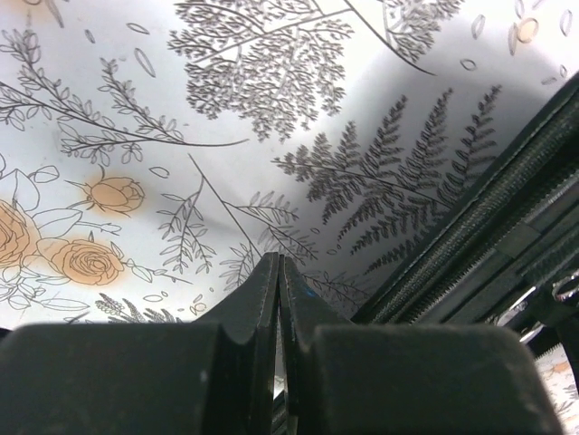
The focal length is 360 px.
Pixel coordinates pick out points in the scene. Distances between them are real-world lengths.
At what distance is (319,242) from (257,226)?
0.104 ft

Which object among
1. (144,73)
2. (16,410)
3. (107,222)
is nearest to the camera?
(16,410)

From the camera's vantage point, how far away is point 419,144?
0.143m

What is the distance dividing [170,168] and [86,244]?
0.052 meters

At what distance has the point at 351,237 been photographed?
0.168 metres

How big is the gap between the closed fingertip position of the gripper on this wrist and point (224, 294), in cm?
4.5

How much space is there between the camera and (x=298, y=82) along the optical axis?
0.122 meters

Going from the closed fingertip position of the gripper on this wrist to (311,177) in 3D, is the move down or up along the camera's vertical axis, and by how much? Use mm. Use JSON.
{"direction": "up", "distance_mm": 36}

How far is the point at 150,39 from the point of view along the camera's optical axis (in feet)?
0.353

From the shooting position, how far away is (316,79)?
0.122 metres

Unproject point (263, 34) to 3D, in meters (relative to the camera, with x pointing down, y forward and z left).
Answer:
(-0.059, 0.111, 0.006)

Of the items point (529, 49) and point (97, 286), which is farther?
point (97, 286)

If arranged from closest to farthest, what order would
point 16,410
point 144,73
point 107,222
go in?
1. point 16,410
2. point 144,73
3. point 107,222

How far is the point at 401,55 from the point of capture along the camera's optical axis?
0.121 m

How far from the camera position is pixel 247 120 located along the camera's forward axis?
127mm

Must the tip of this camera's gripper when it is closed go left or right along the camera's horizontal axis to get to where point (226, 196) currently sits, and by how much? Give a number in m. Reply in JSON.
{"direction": "left", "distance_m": 0.021}

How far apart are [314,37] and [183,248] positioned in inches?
3.93

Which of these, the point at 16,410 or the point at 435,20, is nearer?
the point at 16,410

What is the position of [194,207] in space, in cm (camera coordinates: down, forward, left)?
(-0.5, 14.6, 3.6)

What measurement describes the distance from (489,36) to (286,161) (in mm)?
83

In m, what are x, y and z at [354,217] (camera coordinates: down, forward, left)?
(-0.002, 0.161, -0.032)

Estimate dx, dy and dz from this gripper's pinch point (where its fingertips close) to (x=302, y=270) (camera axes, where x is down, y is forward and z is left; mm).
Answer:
(7, 27, -11)

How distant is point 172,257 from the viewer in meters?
0.160

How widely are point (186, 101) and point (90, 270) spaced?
9.0cm

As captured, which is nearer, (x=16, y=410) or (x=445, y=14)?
(x=16, y=410)

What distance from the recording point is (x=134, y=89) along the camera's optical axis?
0.115 meters

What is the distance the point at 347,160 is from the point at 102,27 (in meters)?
0.095
